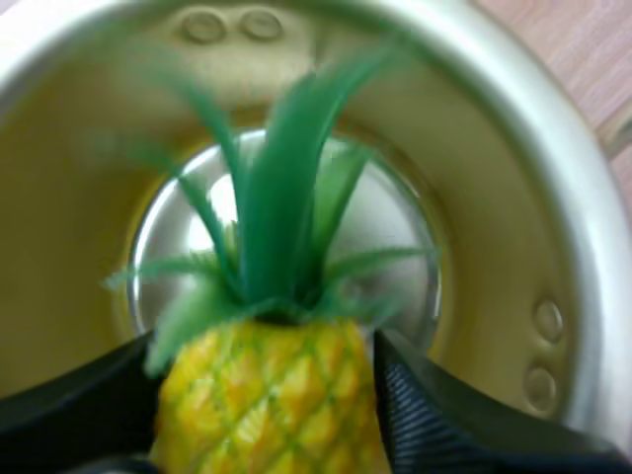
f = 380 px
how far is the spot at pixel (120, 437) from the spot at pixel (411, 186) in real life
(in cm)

Close to 11.7 cm.

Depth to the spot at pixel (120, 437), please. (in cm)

Roughly 8.5 cm.

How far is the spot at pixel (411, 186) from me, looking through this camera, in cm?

That's 14.2 cm.

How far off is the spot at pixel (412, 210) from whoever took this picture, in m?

Somewhere near 0.144 m.

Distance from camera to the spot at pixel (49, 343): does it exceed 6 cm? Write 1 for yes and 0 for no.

1

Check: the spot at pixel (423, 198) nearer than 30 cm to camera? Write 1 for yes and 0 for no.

1

